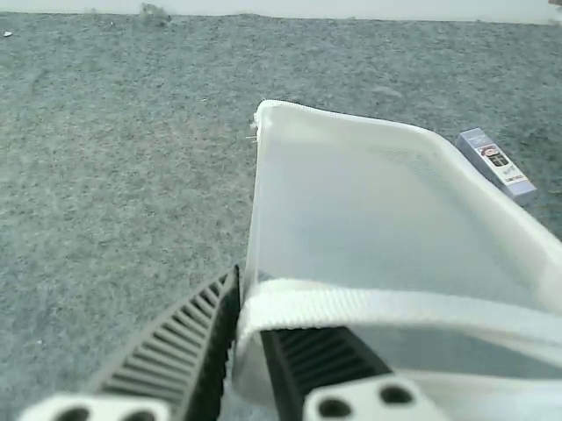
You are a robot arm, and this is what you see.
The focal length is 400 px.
What depth would a depth sensor at the camera report for point (198, 136), in m? Roughly is fine. Around 0.32 m
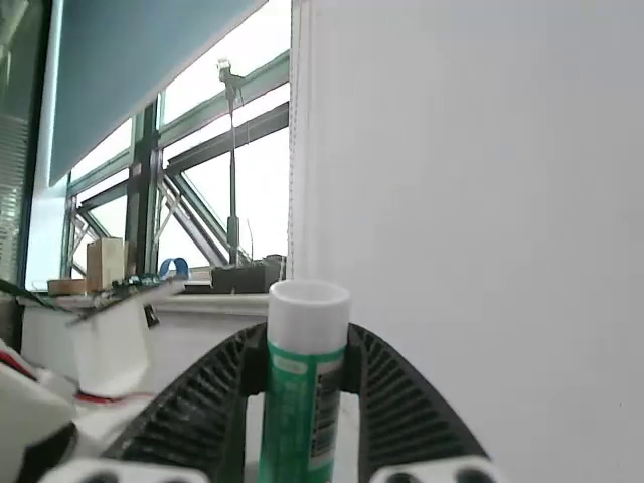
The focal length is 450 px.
What depth would a depth sensor at the camera report for the glue stick @ (303, 404), in m? Roughly is fine. Around 0.11 m
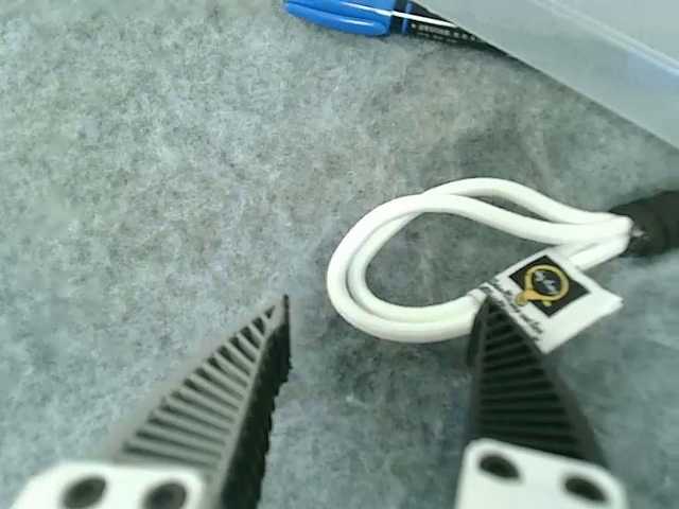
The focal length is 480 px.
What depth would a depth sensor at the camera report for the paper tag @ (546, 298), in m? Roughly is fine. Around 0.14 m
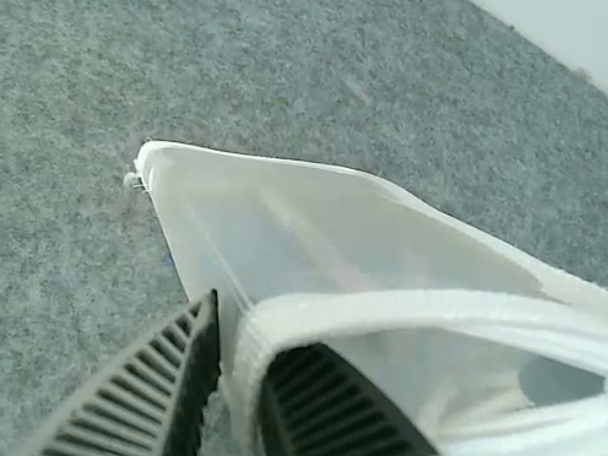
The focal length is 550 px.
What depth would a depth sensor at the camera report for point (83, 363), in m? Roughly is fine. Around 0.26 m
